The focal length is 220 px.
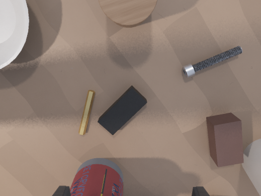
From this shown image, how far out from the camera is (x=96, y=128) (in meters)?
0.29

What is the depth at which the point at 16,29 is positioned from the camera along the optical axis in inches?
9.76

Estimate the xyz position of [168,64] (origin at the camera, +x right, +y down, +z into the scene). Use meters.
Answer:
(0.047, -0.041, 0.266)

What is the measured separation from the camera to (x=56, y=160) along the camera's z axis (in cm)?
30.2

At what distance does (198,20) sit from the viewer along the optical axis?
251 mm

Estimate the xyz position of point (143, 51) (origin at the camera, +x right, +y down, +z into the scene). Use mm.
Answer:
(15, -56, 261)

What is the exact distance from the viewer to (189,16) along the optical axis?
0.25 meters

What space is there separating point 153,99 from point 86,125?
0.09 meters

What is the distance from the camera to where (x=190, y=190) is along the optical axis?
0.32 meters

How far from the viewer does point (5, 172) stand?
12.10 inches

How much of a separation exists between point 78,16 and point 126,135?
0.525 feet

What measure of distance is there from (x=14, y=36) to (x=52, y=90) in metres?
0.07

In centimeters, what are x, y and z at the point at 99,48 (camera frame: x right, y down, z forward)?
(-3.7, -5.9, 26.0)

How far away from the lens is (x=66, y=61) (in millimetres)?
264

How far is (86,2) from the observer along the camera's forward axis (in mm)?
246
